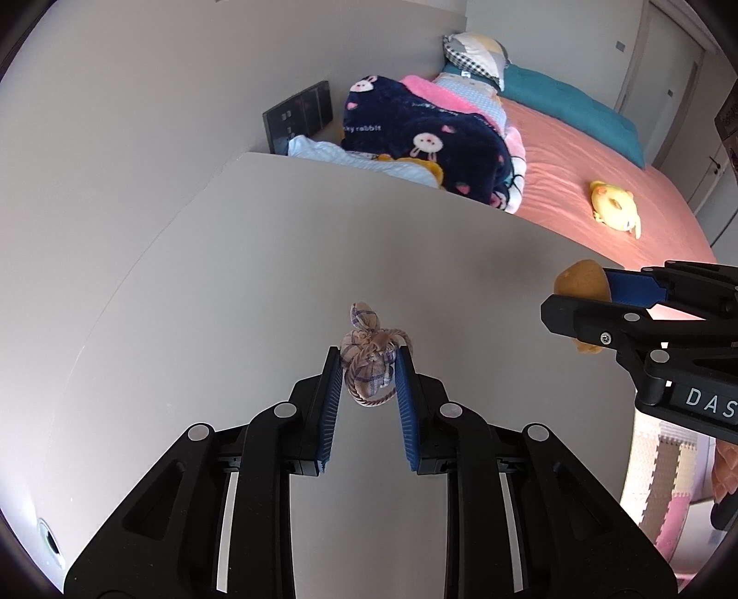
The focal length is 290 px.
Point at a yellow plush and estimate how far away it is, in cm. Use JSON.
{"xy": [585, 279], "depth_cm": 10.4}
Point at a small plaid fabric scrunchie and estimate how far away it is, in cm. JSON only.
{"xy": [370, 348], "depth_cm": 10.9}
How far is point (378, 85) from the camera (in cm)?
38.7
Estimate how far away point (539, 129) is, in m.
1.009
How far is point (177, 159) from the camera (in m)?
0.227
